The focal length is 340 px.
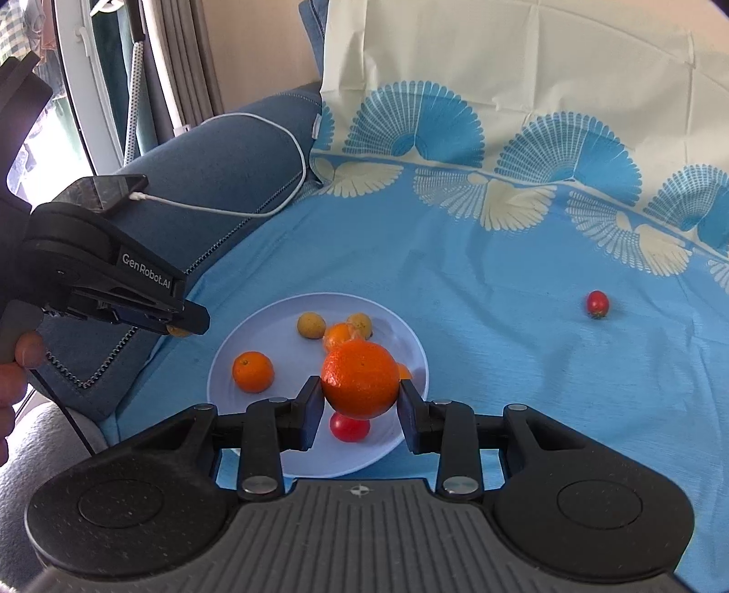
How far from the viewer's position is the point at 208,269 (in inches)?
16.30

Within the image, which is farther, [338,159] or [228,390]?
[338,159]

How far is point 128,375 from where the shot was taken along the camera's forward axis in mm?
295

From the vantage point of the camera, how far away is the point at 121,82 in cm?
58.8

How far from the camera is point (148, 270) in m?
0.121

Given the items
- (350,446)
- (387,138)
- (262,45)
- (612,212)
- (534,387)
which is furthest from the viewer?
(262,45)

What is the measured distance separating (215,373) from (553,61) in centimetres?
64.9

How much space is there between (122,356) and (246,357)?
0.150m

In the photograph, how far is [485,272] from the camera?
39.4 cm

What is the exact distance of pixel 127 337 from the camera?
11.84 inches

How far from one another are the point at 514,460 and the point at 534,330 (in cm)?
29.2

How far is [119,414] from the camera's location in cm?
27.6

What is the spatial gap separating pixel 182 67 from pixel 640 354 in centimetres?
112.5

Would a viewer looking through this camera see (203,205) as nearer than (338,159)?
Yes

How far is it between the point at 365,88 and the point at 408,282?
38.5cm

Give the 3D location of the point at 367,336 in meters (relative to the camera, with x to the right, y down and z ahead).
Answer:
(0.006, 0.029, 0.321)

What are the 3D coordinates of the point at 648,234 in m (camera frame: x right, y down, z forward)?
(0.485, -0.120, 0.415)

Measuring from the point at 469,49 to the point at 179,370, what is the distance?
627mm

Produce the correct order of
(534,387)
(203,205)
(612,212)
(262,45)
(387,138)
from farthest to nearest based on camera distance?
(262,45)
(387,138)
(612,212)
(203,205)
(534,387)

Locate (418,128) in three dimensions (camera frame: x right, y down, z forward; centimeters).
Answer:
(10.2, -31.3, 54.2)

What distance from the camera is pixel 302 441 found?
0.093 metres

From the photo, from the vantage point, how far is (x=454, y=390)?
0.944 ft

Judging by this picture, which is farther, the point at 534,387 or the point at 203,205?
the point at 203,205
